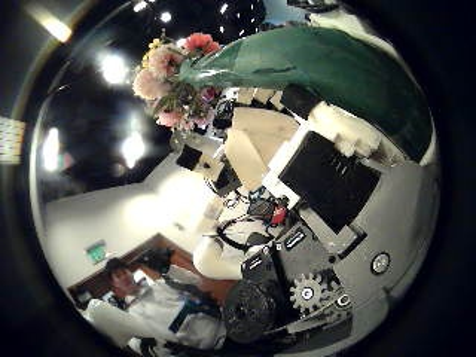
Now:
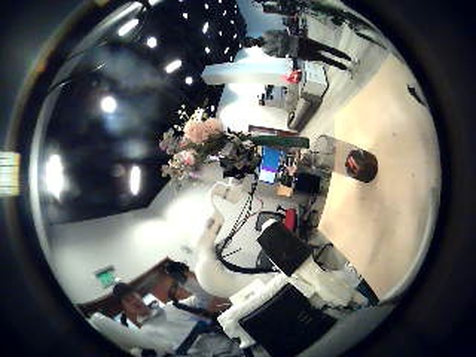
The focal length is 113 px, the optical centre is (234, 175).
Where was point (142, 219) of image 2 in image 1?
[136, 193]
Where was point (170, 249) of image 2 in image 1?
[162, 224]
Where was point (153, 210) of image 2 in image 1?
[148, 185]
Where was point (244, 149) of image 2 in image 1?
moved
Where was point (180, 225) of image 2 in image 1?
[174, 201]
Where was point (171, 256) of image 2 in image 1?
[163, 232]
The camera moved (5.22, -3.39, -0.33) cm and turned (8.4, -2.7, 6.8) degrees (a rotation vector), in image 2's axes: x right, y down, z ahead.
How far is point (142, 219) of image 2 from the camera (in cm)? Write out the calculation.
In image 1: (136, 193)
Lens distortion: too large to triangulate
Estimated depth ~ 182.4 cm
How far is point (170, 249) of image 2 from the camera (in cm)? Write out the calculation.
In image 1: (162, 224)
Lens distortion: too large to triangulate
Estimated depth ~ 140.7 cm
